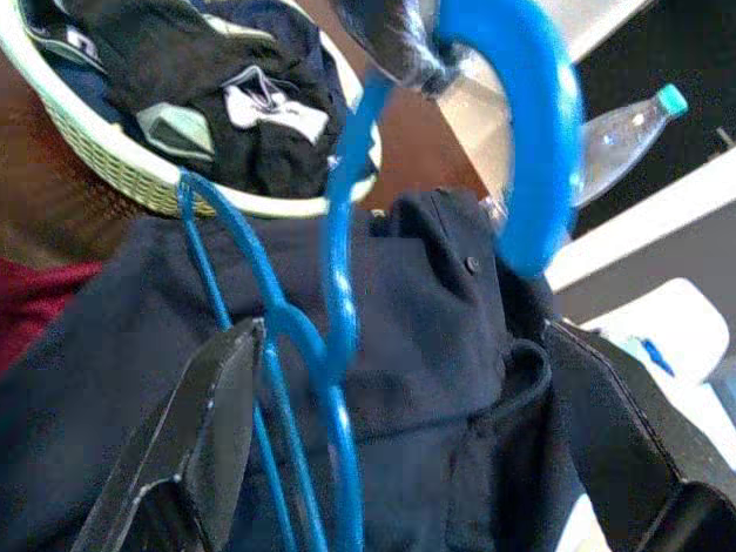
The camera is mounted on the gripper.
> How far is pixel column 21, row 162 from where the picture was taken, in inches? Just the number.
13.3
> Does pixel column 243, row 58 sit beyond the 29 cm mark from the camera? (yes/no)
Yes.
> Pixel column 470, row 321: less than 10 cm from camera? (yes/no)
No.
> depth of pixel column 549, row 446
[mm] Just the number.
237
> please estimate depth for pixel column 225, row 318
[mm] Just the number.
215
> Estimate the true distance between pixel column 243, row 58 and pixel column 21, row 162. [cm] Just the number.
18.8
